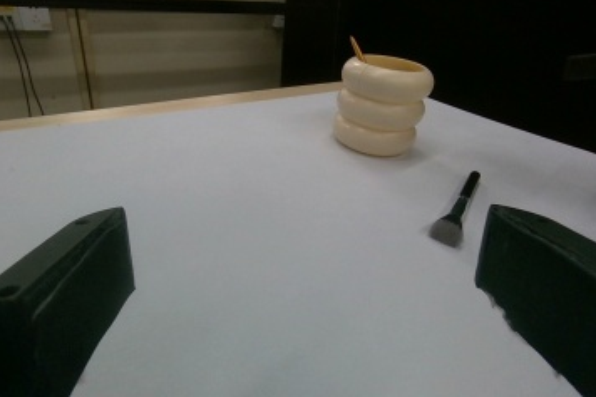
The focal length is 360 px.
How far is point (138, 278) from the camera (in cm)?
23.2
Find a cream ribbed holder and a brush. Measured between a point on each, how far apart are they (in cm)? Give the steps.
Cream ribbed holder: at (384, 91), depth ≈ 38.3 cm
Brush: at (446, 228), depth ≈ 29.4 cm
Difference in the image plane ≈ 13.9 cm
Depth difference = 38.3 - 29.4 = 8.9 cm
Straight-line distance = √(difference in the image plane² + depth difference²) = √(13.9² + 8.9²) = 16.5 cm
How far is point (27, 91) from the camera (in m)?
1.291
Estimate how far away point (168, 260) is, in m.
0.248
